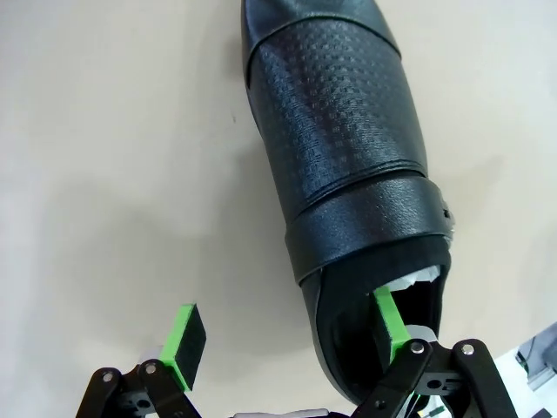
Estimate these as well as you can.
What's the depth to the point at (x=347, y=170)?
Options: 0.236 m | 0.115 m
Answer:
0.115 m
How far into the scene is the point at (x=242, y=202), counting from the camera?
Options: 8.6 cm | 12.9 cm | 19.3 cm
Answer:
19.3 cm
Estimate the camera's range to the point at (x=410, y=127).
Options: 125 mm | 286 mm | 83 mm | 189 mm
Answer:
125 mm
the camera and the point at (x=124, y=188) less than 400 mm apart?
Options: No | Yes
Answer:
Yes
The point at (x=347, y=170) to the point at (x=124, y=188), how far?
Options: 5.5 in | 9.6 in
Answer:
5.5 in
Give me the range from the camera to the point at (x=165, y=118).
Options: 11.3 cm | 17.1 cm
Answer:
17.1 cm
